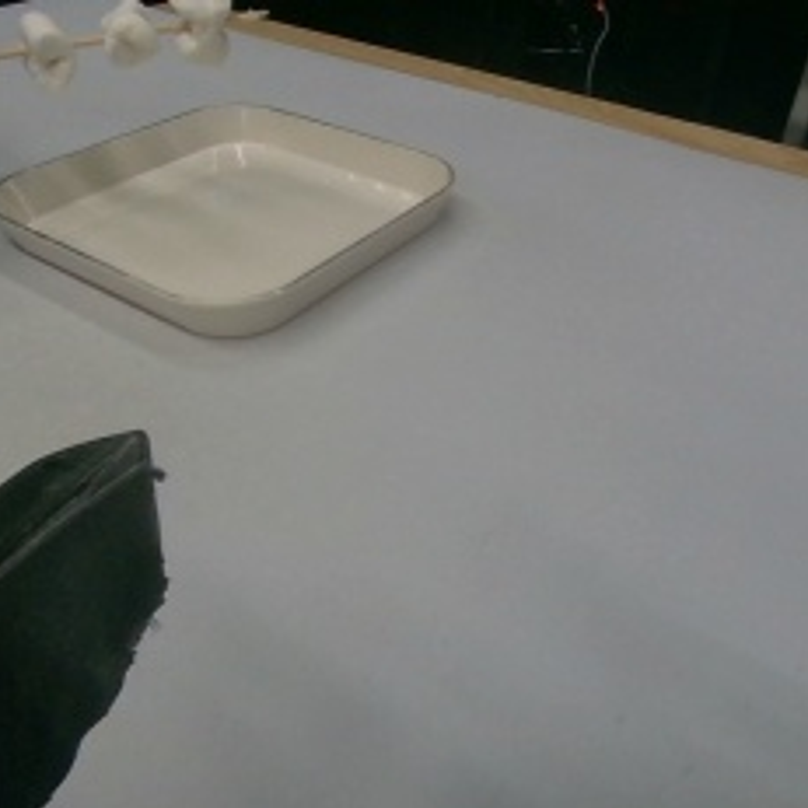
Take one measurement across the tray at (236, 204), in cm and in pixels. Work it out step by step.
Physical size ≈ 15.6 cm
Edge pixels: (74, 274), (421, 154)
Apparent size = sqrt((421 - 74)^2 + (274 - 154)^2) = 367 px
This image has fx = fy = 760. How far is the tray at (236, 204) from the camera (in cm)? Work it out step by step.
Depth = focal length * physical size / apparent size = 760 * 15.6 / 367 = 32.3 cm
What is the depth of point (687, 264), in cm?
31.3
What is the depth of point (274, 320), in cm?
26.2
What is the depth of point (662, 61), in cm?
168.7
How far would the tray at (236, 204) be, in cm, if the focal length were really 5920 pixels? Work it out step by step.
Depth = focal length * physical size / apparent size = 5920 * 15.6 / 367 = 251.6 cm
